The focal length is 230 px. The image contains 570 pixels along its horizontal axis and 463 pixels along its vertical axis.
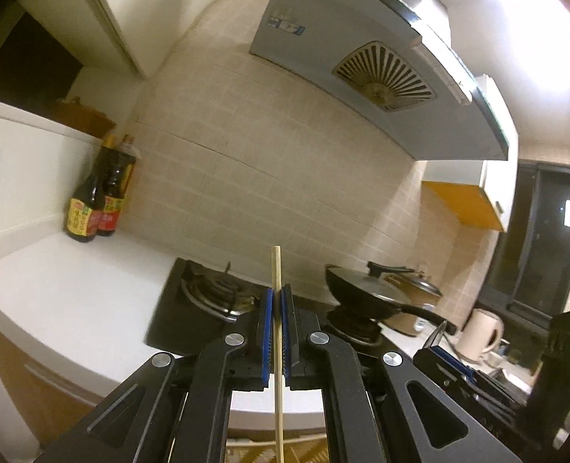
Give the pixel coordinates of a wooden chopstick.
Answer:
(278, 364)

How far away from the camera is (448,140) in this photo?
2.293 feet

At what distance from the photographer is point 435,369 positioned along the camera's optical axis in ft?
0.403

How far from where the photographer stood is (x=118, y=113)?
1.840 feet

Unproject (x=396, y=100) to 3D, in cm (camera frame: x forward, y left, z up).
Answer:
(64.6, -38.5, 45.1)

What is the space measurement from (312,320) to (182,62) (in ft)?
2.965

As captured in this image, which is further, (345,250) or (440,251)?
(440,251)

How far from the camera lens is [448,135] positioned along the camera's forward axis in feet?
2.189

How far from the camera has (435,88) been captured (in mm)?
498

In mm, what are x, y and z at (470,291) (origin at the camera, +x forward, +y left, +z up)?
(1077, -1158, -361)

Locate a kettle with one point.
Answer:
(481, 334)

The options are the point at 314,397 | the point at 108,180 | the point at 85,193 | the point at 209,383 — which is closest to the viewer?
the point at 209,383

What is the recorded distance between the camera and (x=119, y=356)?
0.217 meters

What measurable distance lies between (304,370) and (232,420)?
271 millimetres

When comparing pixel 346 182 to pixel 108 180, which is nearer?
pixel 108 180

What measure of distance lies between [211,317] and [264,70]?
0.815 metres

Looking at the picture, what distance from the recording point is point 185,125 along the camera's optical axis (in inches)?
26.53

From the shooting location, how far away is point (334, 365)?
67mm

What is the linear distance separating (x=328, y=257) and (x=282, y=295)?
84.0cm
